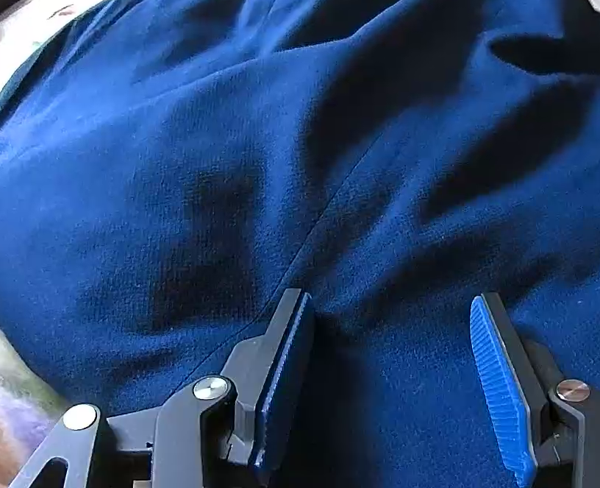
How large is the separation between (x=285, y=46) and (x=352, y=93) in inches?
1.85

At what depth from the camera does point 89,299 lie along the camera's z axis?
137 mm

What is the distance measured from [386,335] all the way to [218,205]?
2.68 inches

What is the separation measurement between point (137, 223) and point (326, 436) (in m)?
0.09

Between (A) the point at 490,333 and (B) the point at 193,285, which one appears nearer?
(A) the point at 490,333

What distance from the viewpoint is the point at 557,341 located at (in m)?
0.11

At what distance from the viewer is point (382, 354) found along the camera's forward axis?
0.12m

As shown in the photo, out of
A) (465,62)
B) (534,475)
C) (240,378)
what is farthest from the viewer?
(465,62)

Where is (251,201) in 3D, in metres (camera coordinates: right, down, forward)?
(-0.016, -0.014, 0.151)

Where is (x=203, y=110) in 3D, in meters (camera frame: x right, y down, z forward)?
(-0.039, -0.051, 0.172)

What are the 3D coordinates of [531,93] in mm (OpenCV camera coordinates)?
(96, -62, 167)

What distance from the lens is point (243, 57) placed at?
0.19m

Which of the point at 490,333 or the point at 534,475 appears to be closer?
the point at 534,475

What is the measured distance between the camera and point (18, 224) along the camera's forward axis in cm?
15.6

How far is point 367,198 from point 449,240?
3.1cm

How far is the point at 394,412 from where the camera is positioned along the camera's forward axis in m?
0.11

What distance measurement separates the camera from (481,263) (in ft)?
0.43

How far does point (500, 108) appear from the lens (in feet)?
0.54

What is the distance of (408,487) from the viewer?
0.332 feet

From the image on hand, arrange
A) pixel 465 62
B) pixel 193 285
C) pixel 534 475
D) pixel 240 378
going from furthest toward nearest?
pixel 465 62 > pixel 193 285 > pixel 240 378 > pixel 534 475

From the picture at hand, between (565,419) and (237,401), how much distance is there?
5.9 cm

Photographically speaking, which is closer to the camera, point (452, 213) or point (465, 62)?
point (452, 213)

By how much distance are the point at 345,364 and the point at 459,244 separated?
0.05 metres
